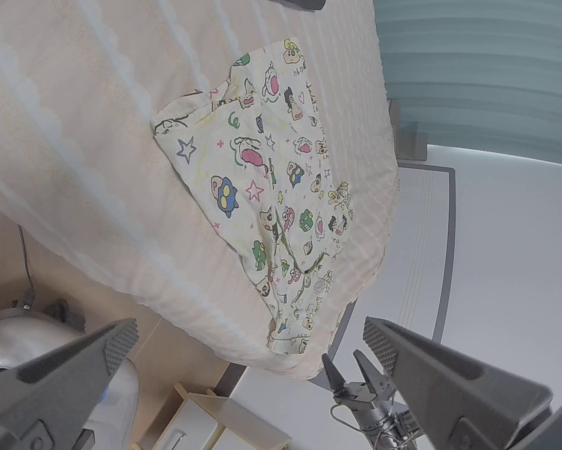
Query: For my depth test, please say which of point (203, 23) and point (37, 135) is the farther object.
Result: Point (203, 23)
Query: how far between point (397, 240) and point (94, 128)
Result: 1.402 m
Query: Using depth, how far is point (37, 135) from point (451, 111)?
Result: 2.046 m
